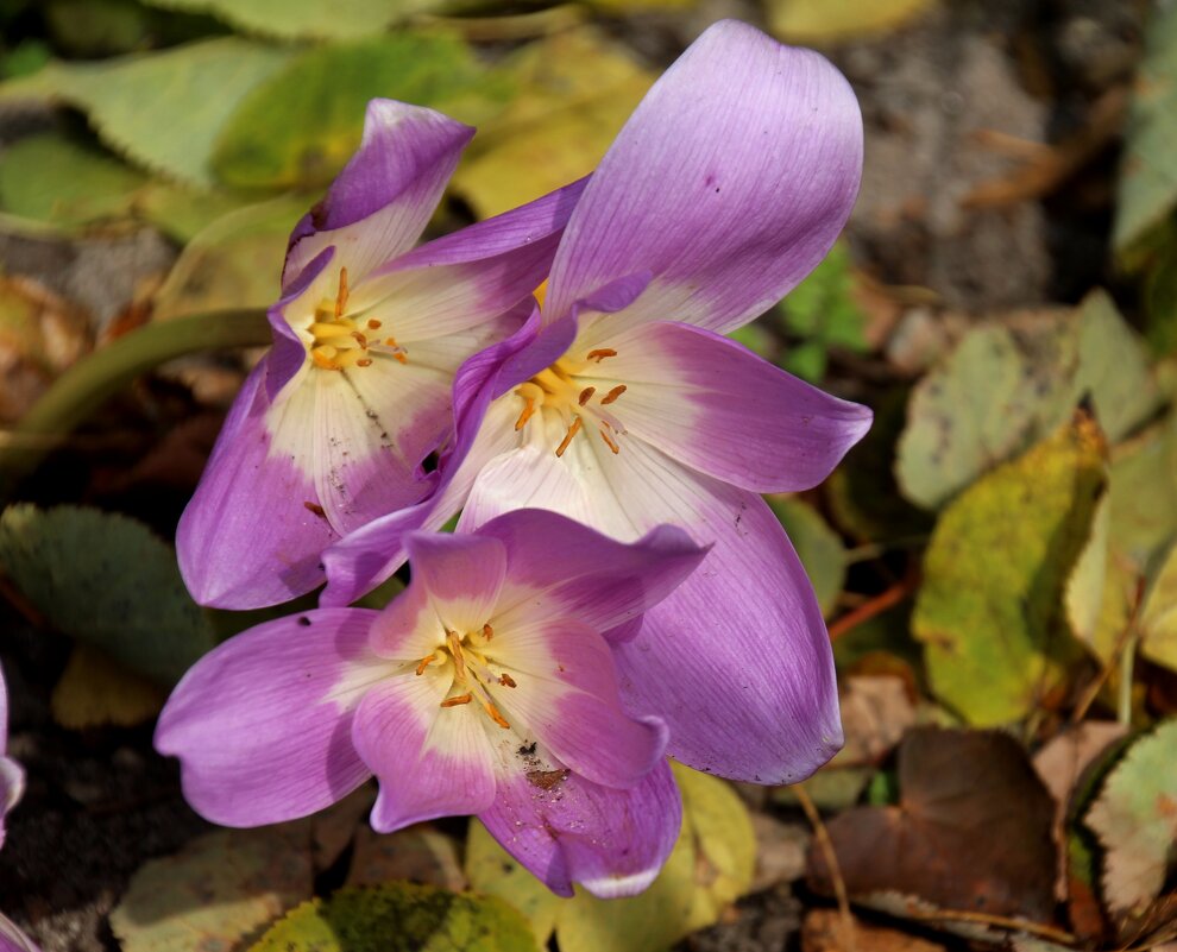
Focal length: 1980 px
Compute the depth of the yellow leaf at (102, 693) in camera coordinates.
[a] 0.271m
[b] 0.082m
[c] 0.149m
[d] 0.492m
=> a
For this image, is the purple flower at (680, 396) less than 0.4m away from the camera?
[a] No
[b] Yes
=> b
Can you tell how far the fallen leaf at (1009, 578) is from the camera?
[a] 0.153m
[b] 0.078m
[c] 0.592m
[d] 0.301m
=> d
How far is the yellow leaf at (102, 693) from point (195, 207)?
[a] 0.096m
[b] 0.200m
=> a
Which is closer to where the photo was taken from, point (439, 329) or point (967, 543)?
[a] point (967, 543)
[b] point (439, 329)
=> b
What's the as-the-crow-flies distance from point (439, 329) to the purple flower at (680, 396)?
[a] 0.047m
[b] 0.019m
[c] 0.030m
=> c
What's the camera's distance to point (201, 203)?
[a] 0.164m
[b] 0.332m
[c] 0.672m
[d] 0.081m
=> b
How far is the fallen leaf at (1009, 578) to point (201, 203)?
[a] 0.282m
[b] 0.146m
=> b
